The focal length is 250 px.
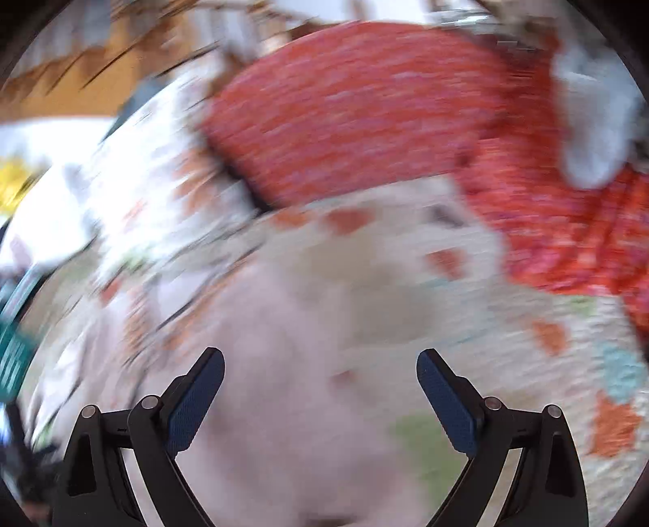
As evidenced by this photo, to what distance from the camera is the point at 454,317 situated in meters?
0.25

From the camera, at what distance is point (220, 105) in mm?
384

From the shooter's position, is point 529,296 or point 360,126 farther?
point 360,126

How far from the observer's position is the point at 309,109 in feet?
1.33

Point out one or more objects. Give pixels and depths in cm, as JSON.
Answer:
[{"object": "pink garment", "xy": [264, 365], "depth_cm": 24.3}]

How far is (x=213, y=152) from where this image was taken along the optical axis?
43.8 centimetres

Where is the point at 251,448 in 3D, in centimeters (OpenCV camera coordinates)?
(-6.0, 14.8, 17.5)

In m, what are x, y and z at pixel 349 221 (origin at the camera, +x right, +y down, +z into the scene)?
(0.049, -0.097, 0.412)

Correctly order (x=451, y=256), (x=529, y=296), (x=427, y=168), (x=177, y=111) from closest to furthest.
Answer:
(x=529, y=296)
(x=451, y=256)
(x=177, y=111)
(x=427, y=168)

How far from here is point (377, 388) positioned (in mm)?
205

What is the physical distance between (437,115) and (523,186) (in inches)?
9.05

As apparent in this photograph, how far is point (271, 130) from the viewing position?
43.1 cm

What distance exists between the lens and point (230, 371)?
241mm

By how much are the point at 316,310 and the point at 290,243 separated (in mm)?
149

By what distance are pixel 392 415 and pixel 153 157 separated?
568mm

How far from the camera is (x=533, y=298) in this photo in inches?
9.01

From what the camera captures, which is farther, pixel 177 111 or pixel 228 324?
pixel 177 111

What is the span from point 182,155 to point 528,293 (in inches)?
23.94
